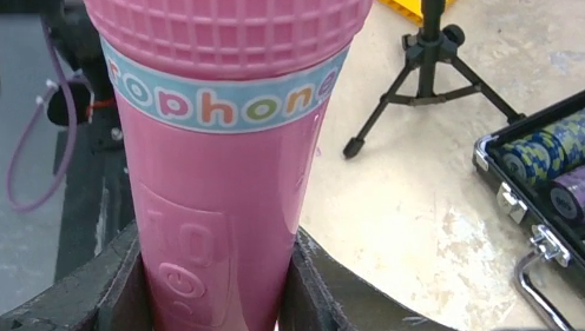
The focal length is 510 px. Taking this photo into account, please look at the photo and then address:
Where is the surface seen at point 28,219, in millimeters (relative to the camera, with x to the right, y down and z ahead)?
(-287, 59, 524)

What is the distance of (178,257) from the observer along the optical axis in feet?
0.308

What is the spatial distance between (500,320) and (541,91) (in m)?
0.235

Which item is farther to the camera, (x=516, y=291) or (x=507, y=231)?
(x=507, y=231)

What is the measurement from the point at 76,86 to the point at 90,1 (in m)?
0.598

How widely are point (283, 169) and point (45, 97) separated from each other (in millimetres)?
638

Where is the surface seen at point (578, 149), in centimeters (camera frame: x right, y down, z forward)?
(22.4, -1.3, 43.8)

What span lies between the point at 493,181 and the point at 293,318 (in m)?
0.381

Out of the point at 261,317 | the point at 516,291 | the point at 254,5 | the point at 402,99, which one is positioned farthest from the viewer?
the point at 402,99

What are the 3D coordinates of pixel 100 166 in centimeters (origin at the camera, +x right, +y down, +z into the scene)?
(-21.5, 0.1, 55.0)

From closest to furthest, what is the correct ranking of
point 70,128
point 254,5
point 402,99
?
point 254,5 < point 402,99 < point 70,128

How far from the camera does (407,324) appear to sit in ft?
0.251

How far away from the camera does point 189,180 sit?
7.7 centimetres

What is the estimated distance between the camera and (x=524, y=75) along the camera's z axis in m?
0.539

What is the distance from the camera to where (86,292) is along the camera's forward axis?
8.5 cm

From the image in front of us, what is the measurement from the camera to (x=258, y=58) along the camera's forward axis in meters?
0.061

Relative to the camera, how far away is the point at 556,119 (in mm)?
475

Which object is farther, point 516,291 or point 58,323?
point 516,291

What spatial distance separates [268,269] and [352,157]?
0.418 m

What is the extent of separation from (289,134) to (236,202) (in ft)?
0.048

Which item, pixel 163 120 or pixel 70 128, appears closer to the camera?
pixel 163 120

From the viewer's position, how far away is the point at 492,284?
428 millimetres

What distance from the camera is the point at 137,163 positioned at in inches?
3.24
